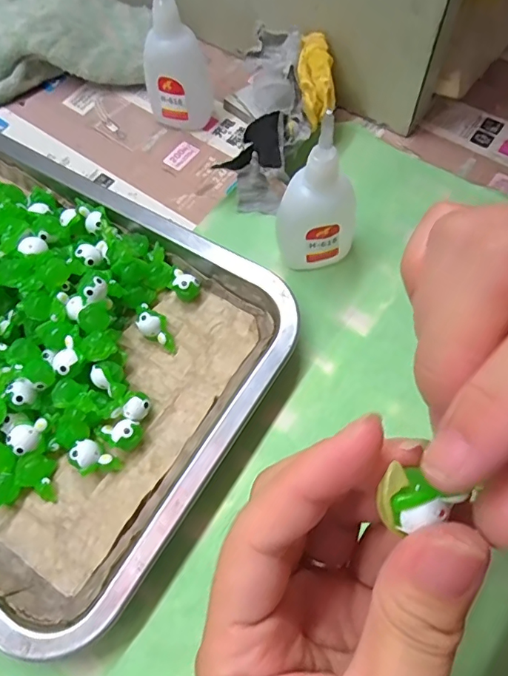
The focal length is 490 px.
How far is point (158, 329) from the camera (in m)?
0.264
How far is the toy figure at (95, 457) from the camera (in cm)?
24.1
